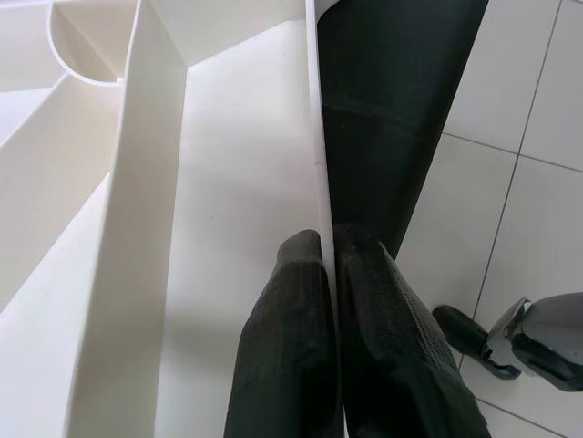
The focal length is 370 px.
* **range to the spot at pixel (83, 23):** 17.4 cm
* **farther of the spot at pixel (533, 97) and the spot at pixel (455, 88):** the spot at pixel (533, 97)
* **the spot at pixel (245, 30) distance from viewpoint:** 19.6 cm
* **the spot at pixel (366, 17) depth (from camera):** 19.6 cm
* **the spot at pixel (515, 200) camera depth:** 84.9 cm
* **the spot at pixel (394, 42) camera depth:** 18.9 cm
